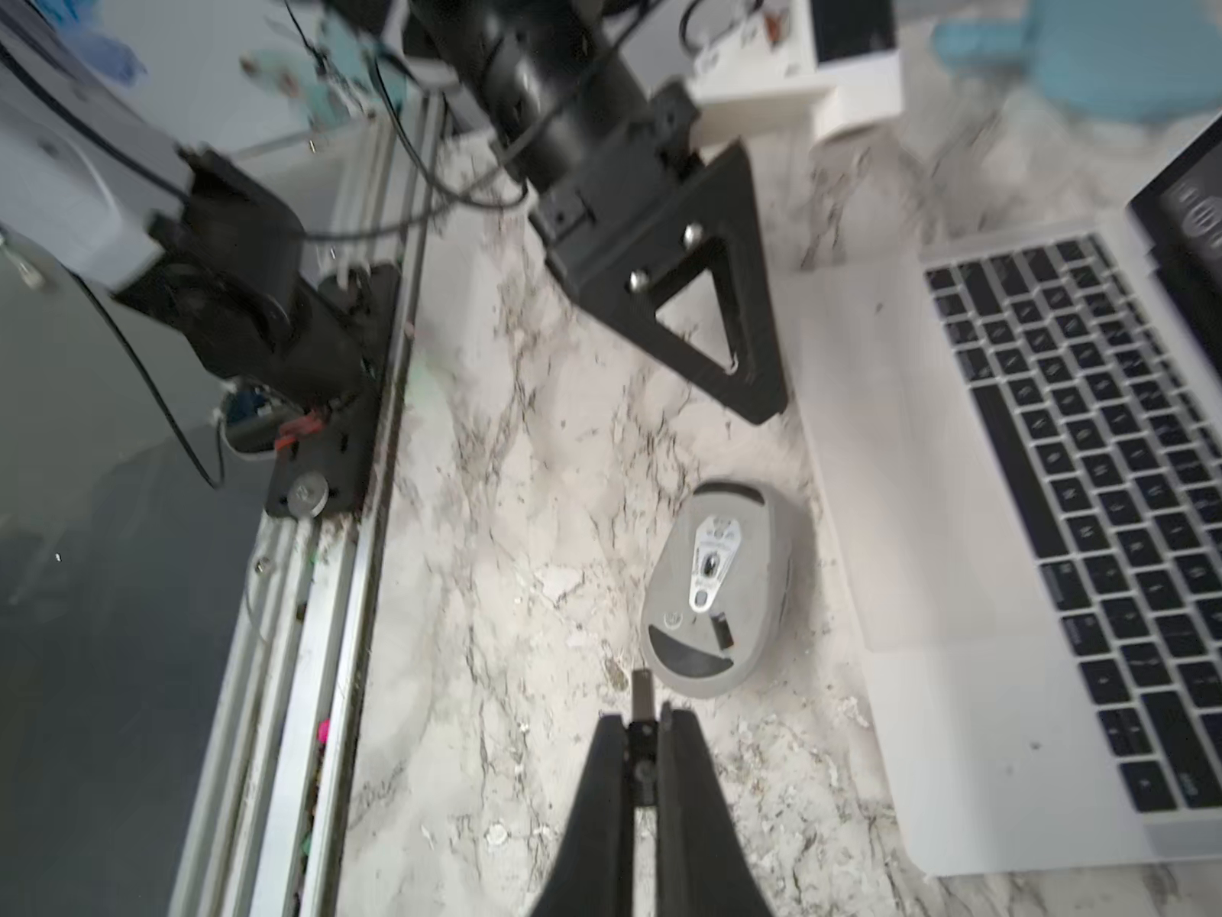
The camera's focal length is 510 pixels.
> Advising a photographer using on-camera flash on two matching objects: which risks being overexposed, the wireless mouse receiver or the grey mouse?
The wireless mouse receiver.
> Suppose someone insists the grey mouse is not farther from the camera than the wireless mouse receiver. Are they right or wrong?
Wrong.
